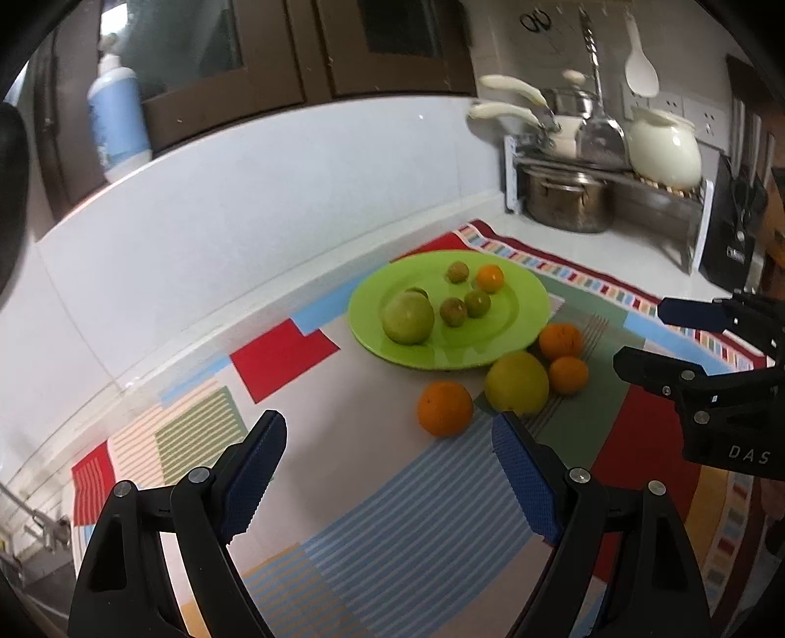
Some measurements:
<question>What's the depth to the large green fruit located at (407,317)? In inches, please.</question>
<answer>10.5 in.</answer>
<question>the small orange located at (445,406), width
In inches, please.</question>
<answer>1.6 in.</answer>
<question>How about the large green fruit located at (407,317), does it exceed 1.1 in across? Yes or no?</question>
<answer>Yes.</answer>
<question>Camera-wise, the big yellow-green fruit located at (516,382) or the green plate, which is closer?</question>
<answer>The big yellow-green fruit.</answer>
